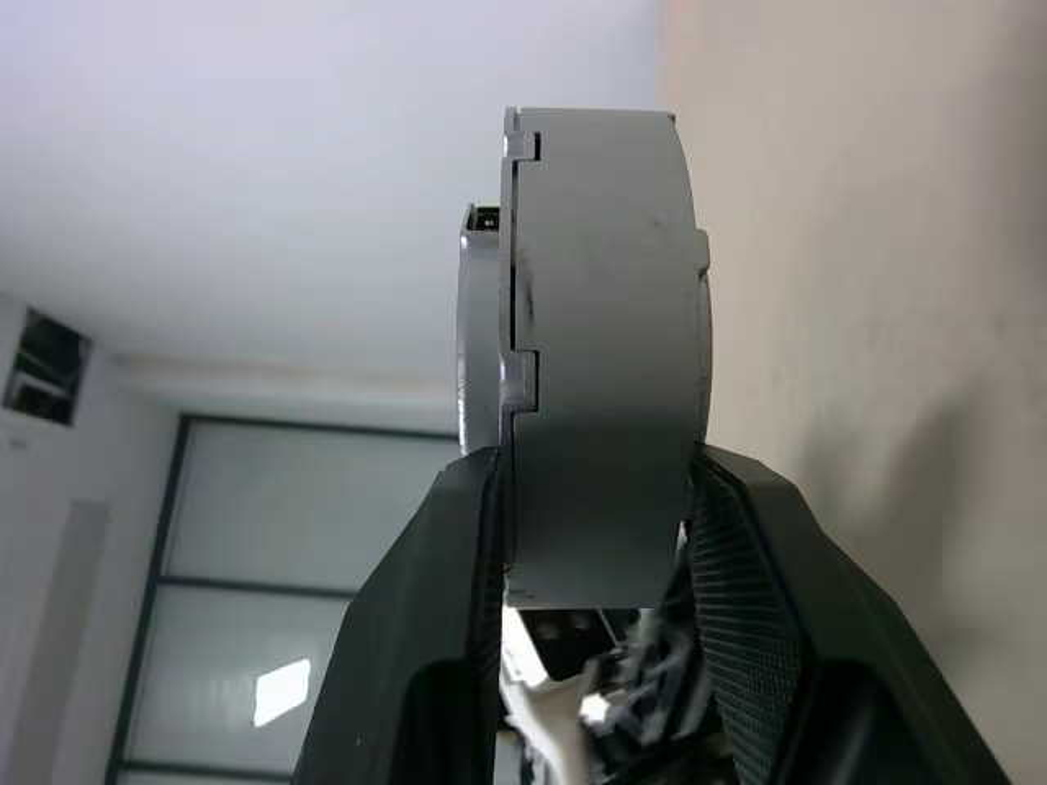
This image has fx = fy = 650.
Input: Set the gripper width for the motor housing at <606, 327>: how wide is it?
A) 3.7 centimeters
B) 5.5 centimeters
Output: A
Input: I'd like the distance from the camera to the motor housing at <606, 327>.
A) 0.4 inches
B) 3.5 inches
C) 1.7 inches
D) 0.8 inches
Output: B
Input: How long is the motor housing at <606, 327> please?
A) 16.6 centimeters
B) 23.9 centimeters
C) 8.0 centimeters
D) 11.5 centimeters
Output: C
